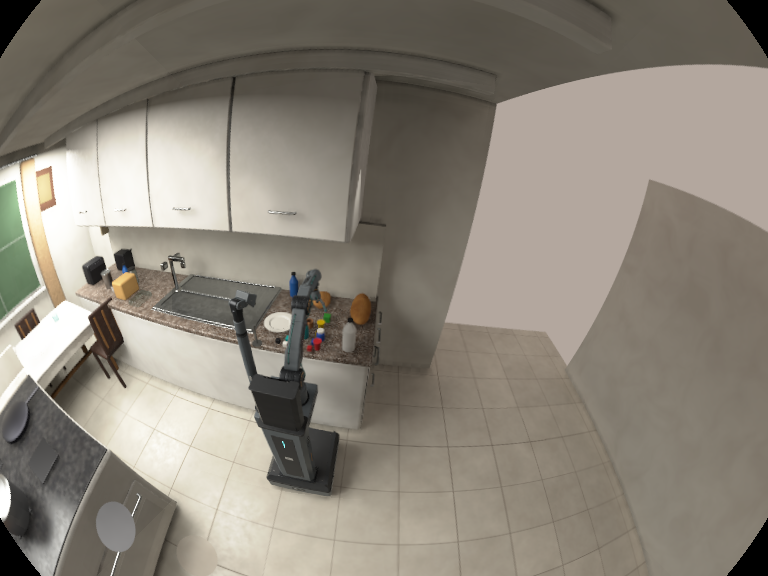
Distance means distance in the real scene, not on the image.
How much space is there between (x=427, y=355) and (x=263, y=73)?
2.87 m

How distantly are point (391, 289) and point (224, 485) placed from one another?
2.25 metres

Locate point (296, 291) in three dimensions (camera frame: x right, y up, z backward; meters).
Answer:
(-0.733, -0.029, -2.179)

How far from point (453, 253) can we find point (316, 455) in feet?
6.43

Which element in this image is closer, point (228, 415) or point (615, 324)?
point (228, 415)

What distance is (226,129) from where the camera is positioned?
119.2 centimetres

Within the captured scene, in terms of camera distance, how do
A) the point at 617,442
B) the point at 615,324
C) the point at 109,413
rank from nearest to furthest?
the point at 109,413 < the point at 617,442 < the point at 615,324

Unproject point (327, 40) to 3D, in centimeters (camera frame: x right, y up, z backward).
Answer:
(-26.5, 116.1, -86.8)

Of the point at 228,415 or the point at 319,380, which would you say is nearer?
the point at 319,380

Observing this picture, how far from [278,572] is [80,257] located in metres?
4.41

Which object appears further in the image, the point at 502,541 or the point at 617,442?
the point at 617,442

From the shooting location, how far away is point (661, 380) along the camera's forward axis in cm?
147.1

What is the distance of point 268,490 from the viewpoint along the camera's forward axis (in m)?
1.51

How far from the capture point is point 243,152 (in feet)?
4.17

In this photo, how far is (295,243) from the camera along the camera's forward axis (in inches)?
81.39

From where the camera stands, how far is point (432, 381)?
278.9cm

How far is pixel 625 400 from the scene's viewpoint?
1878 mm

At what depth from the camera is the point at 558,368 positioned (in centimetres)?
310.8

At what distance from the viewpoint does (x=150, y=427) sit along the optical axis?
1596 mm

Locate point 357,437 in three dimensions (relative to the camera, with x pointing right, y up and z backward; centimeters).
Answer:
(-23.1, -130.2, -209.7)

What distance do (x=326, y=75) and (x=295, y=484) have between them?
99.37 inches

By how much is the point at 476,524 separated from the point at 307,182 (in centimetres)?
266.4

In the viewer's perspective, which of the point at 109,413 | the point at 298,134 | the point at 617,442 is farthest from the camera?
the point at 617,442
